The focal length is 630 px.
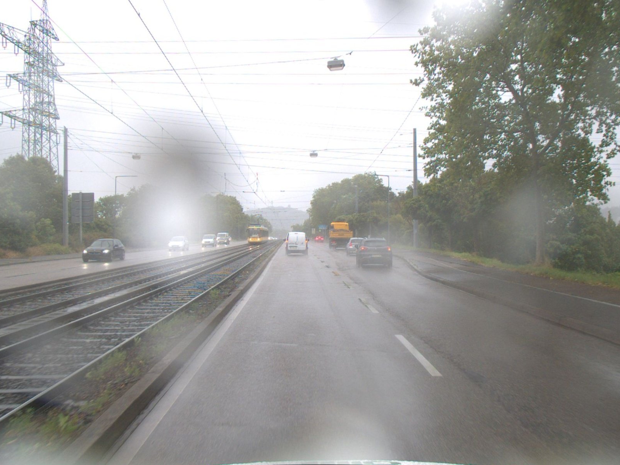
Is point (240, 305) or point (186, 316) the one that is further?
point (240, 305)

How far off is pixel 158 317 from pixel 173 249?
60630 mm

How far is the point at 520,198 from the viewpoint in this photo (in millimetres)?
27341

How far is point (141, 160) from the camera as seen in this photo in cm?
5250

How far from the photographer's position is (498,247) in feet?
173

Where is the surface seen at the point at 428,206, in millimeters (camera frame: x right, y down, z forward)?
(8603, -1816, 45378)

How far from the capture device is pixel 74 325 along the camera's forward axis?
12251 mm

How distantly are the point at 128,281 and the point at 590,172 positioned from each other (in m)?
19.4

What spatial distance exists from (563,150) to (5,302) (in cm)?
1818

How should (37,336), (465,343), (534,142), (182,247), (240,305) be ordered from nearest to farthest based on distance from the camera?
(465,343), (37,336), (240,305), (534,142), (182,247)

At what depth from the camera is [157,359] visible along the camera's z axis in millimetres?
8359

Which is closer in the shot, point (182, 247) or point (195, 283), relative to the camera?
point (195, 283)

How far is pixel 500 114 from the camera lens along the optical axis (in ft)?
72.0

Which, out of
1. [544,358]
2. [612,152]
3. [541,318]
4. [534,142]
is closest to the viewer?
[544,358]

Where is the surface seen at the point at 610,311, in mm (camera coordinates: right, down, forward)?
(5863, 1465, 12123)

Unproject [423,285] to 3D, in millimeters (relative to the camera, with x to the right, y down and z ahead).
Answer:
(4005, 1787, 22084)

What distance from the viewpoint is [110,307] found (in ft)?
49.6

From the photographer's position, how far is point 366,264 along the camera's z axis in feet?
99.1

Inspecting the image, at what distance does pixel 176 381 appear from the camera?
6.88m

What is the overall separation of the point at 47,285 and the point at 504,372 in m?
19.3

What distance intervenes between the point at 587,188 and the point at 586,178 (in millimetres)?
2848

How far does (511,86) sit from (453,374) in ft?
58.8

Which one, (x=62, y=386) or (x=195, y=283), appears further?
(x=195, y=283)
